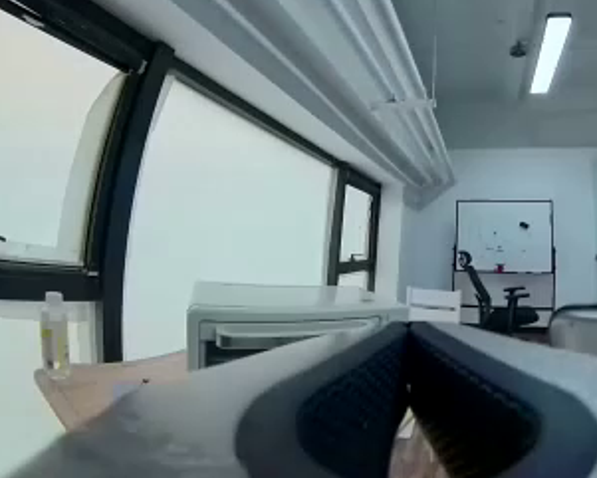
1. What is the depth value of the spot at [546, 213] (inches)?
97.3in
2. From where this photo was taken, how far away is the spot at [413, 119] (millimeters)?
1886mm
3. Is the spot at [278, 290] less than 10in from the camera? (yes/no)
No
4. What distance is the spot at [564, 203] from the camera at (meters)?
2.386m
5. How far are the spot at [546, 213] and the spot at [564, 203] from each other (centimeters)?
25.7cm
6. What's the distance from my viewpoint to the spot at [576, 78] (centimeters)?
201.8cm
